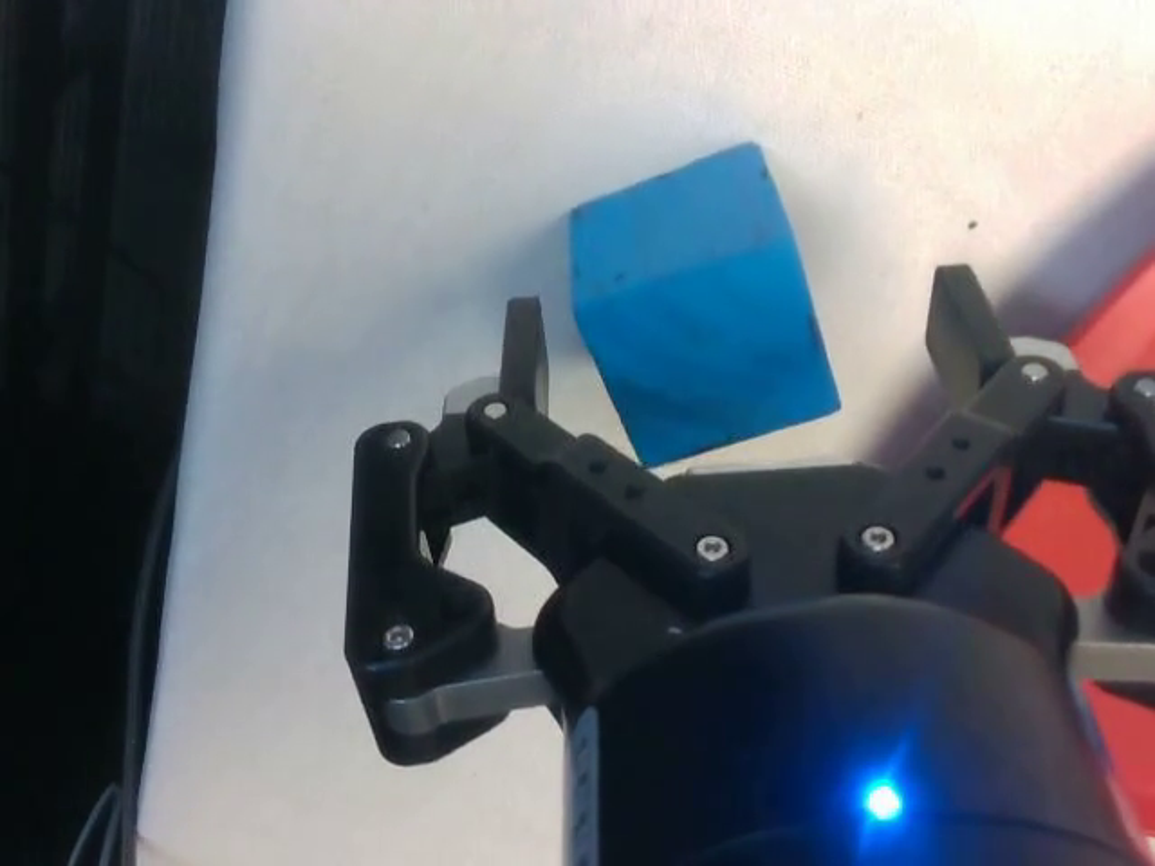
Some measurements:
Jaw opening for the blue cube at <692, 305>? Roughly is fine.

Approx. 5cm

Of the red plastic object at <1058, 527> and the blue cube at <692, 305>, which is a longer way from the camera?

The red plastic object

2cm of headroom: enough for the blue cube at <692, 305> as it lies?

No

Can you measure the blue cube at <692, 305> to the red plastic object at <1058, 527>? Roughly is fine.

Approx. 17cm

